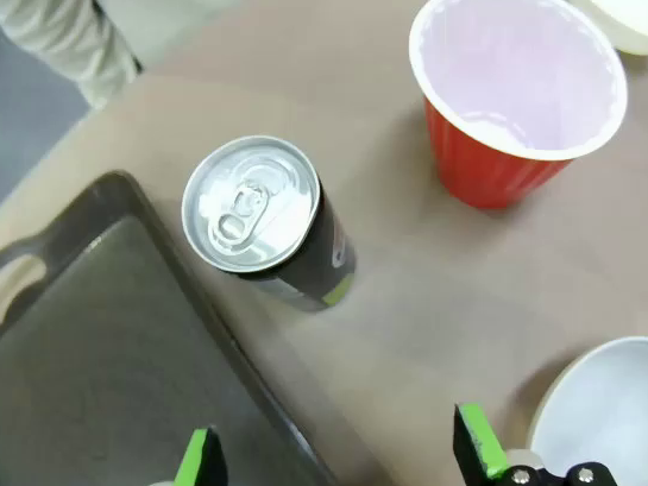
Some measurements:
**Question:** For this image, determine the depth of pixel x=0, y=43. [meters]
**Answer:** 1.442 meters from the camera.

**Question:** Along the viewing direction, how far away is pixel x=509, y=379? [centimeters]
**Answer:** Close to 22.7 centimeters.

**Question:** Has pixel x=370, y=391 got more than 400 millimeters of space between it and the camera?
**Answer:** No.

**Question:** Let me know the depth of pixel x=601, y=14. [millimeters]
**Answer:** The camera is 237 millimeters from pixel x=601, y=14.

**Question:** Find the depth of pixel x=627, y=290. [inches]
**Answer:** Roughly 9.3 inches from the viewpoint.

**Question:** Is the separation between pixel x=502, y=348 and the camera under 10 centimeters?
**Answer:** No.

